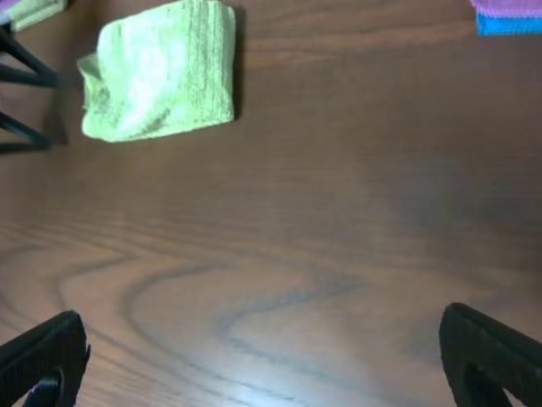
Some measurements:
As viewed from the wrist camera, by how much is the green cloth @ (158, 69) above or below the gripper's line? Roughly is fine. Approximately 43 mm up.
Sideways move to line up with the green cloth @ (158, 69), please. Roughly is fine. 90 mm left.
In the approach direction, what's the distance between the fingertips and the green cloth @ (158, 69)? Roughly is fine. Looks like 283 mm.
